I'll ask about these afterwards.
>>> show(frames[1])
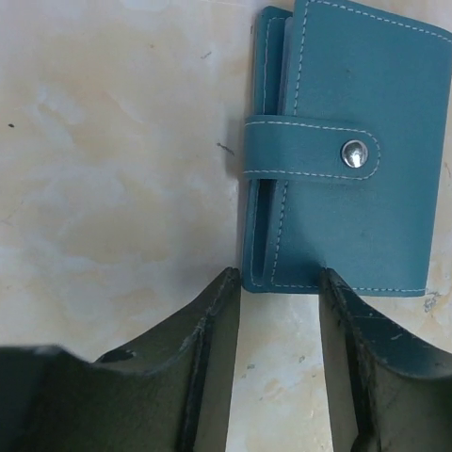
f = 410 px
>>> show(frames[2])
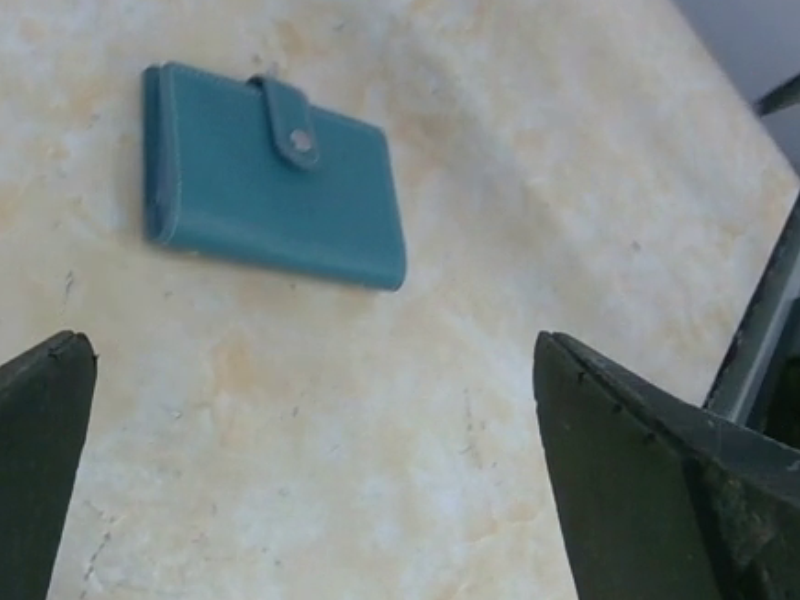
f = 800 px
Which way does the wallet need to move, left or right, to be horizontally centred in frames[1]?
left

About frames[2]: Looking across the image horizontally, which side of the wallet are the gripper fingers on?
right

